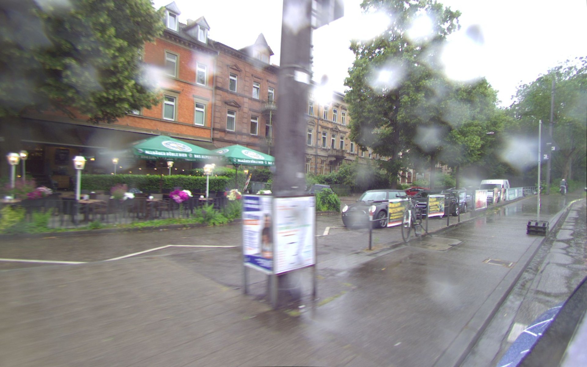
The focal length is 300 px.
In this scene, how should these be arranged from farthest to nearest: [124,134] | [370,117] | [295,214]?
[370,117]
[124,134]
[295,214]

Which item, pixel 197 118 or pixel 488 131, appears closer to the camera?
pixel 197 118

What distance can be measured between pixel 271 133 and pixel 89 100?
73.8 ft

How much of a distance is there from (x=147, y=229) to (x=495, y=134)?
46080 millimetres

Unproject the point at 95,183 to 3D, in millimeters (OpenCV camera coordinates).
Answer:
(-9456, 145, 14797)

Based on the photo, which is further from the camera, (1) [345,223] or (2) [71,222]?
(1) [345,223]

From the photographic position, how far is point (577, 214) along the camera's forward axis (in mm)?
13681

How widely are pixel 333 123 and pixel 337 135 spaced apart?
5.48 feet

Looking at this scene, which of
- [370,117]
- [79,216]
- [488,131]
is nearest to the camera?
[79,216]

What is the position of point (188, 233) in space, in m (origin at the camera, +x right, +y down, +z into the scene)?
(-3.05, 1.57, 9.19)

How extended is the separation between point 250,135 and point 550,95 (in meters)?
40.5

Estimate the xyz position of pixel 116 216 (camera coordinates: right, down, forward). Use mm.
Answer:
(-6032, 1211, 10560)

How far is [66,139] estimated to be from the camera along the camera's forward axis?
57.9ft

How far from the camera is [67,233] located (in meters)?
8.85

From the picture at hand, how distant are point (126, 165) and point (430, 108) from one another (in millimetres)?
22516

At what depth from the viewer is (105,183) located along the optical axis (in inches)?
596

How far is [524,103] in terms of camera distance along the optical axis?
152ft

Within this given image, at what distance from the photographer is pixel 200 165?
90.6ft

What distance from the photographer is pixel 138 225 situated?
9837 millimetres

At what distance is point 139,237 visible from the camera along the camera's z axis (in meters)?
8.57

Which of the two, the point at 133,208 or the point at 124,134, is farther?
the point at 124,134

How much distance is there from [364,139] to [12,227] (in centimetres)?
2373

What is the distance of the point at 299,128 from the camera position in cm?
3632
